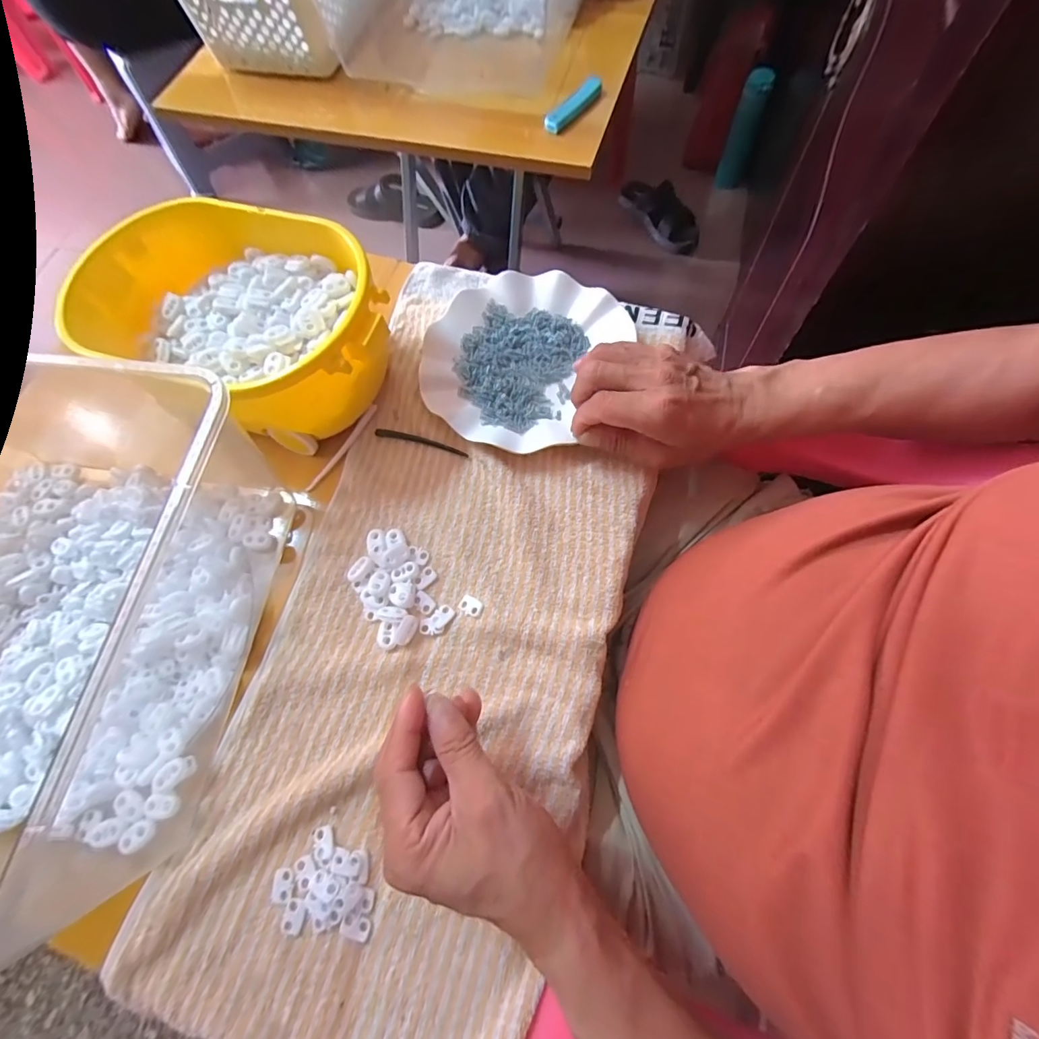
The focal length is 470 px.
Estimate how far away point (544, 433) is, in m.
0.407
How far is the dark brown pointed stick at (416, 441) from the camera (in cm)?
40.5
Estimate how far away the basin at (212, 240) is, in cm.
38.9
